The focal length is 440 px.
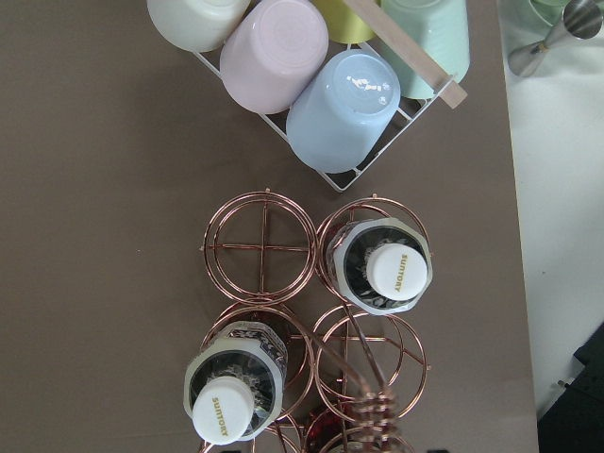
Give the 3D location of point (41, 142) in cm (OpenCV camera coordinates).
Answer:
(-25.6, -8.4, 42.9)

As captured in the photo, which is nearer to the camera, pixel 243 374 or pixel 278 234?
pixel 243 374

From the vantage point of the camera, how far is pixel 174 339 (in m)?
0.435

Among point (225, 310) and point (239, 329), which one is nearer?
point (239, 329)

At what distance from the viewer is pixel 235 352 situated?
0.936 feet

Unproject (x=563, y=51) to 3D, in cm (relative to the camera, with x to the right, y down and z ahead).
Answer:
(35.0, -23.8, 58.5)

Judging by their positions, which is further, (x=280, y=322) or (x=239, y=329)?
(x=280, y=322)

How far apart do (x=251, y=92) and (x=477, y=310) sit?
31.7 cm

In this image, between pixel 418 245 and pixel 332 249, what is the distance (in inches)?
3.03

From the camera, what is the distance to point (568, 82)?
22.92 inches

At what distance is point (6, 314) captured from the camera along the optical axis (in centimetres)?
42.1

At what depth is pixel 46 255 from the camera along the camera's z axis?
426 mm

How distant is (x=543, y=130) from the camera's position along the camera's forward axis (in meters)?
0.573

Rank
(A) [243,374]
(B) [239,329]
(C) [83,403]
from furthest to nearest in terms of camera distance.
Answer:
(C) [83,403], (B) [239,329], (A) [243,374]

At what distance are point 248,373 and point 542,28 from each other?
1.914 feet

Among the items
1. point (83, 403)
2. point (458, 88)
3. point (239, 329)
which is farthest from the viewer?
point (83, 403)

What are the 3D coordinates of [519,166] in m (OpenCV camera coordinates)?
(0.279, -0.081, 0.565)

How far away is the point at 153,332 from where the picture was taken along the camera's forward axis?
0.433m

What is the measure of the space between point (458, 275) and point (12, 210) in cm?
45.1

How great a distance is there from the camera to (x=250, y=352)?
0.285 m

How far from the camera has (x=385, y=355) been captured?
0.452 metres

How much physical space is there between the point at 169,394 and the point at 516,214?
0.403 m

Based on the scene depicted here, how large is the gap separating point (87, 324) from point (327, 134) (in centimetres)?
29.7
